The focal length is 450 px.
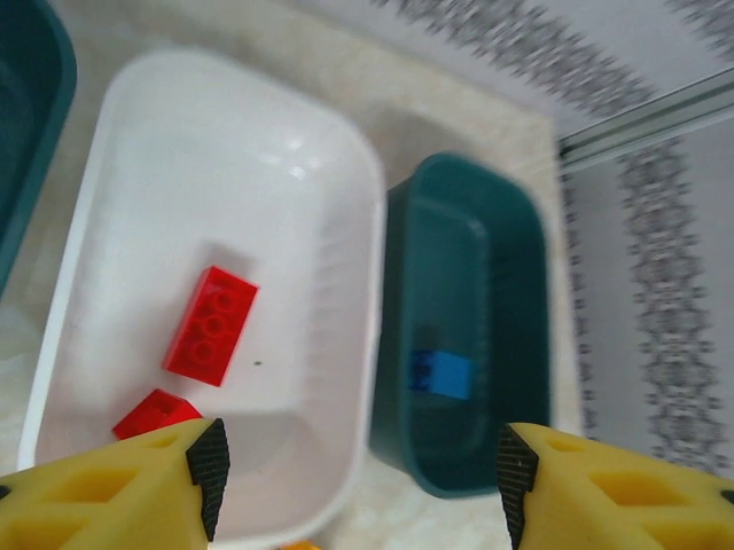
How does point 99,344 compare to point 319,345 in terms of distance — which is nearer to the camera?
point 99,344

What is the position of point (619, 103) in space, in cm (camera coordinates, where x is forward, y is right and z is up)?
(52.2, 30.4, 20.5)

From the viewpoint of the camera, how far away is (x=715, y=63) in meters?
0.455

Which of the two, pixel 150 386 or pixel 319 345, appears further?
pixel 319 345

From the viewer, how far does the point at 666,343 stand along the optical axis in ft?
1.690

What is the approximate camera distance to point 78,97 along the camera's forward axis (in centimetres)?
25.7

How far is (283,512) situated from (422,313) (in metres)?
0.194

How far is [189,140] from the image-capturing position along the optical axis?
28.2 cm

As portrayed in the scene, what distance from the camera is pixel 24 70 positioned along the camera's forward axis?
227 millimetres

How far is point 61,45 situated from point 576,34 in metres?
0.408

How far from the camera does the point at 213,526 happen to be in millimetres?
88

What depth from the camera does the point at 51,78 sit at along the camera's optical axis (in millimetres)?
211

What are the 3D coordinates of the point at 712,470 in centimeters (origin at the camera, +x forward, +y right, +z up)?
(46.9, 37.1, -20.1)

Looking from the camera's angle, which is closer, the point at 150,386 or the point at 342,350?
the point at 150,386

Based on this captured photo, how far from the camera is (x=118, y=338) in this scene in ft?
0.819

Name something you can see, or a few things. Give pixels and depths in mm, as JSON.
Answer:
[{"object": "tub", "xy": [229, 172], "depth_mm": 301}]

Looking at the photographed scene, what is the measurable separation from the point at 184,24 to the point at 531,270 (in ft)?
1.089

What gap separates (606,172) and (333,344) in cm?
48.2
